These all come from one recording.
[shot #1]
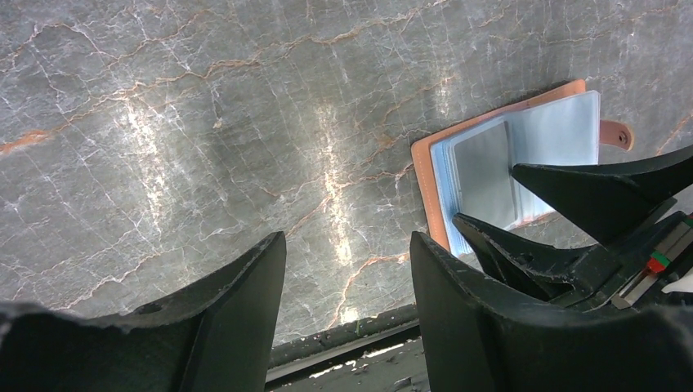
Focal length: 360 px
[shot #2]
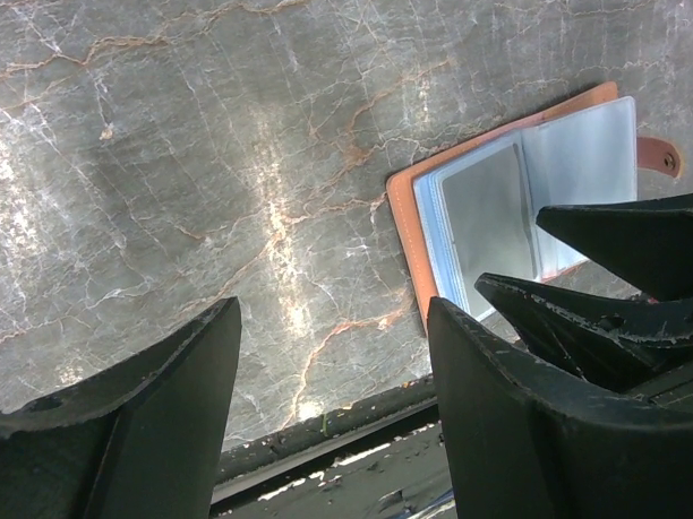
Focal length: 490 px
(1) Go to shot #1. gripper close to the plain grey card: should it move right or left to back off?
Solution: Left
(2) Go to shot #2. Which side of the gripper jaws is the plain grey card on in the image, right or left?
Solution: Right
